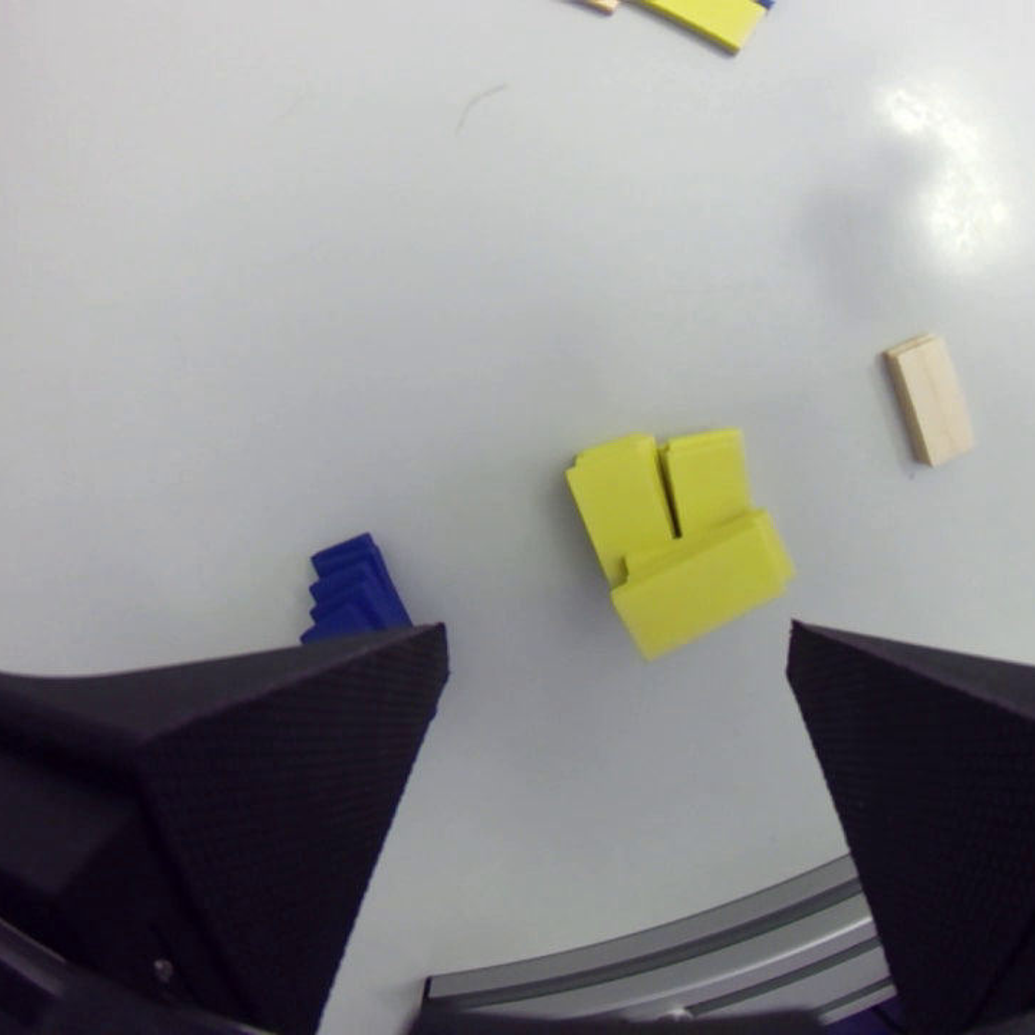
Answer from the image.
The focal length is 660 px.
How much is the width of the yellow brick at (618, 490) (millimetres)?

about 23 millimetres

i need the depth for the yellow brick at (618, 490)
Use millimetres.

about 176 millimetres

